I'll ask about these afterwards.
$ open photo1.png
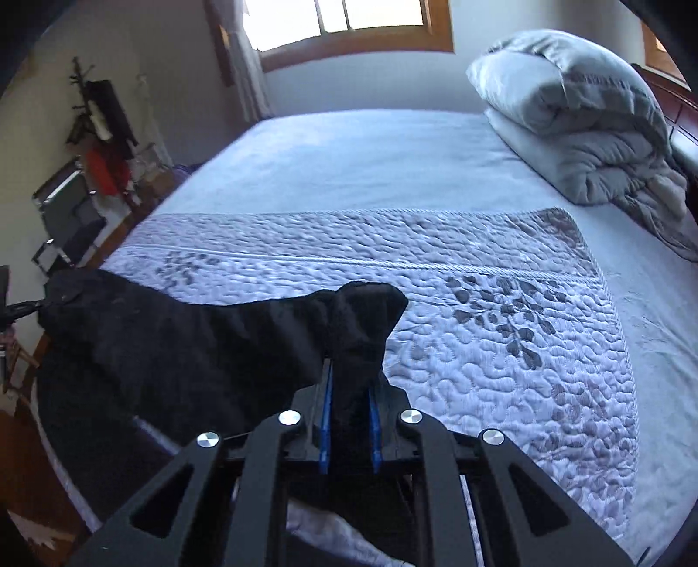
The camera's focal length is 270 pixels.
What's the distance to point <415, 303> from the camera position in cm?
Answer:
About 35.6 cm
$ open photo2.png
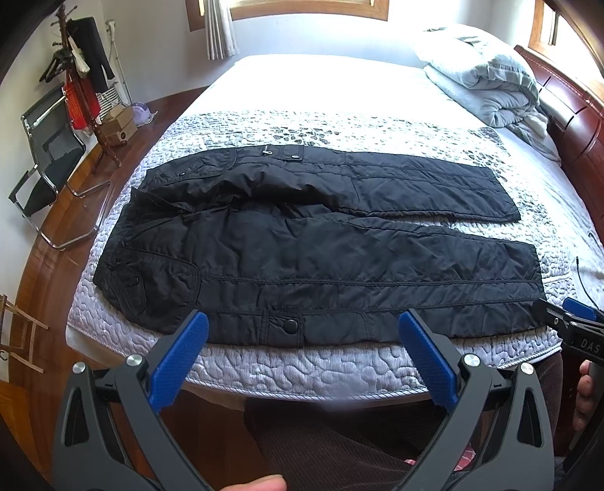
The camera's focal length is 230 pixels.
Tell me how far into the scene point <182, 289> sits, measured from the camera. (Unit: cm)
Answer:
About 30.3 cm
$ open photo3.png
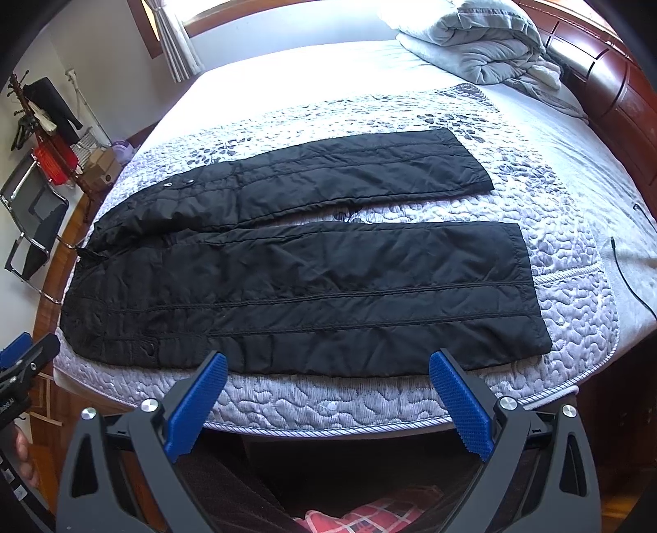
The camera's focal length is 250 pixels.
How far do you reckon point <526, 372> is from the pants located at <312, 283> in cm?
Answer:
About 31.9 cm
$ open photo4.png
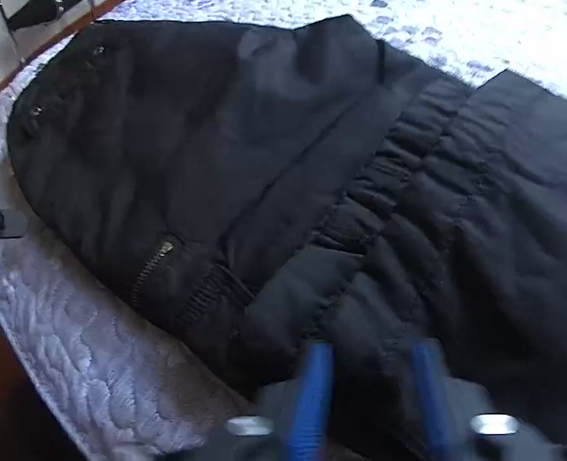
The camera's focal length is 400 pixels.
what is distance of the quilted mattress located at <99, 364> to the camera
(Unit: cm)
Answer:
About 20.8 cm
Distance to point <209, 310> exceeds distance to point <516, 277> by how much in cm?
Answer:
About 5.5 cm
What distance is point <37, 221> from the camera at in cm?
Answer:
About 29.3 cm
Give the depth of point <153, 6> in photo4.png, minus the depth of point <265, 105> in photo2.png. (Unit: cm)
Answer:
-14.7 cm
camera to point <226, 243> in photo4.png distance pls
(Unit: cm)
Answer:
About 19.4 cm
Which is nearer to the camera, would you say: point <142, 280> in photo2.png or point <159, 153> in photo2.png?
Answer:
Point <142, 280> in photo2.png
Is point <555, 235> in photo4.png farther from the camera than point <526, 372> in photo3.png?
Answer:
No
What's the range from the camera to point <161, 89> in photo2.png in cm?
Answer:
About 161.5 cm
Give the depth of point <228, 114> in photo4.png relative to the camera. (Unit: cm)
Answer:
About 23.7 cm
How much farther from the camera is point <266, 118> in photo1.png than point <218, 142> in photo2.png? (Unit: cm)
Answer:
98.5 cm
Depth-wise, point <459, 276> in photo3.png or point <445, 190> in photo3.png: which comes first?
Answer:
Point <459, 276> in photo3.png
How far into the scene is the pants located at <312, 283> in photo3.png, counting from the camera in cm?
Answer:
About 32.4 cm
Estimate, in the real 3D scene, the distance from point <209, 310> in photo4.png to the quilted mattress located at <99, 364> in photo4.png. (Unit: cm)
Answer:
About 9.2 cm
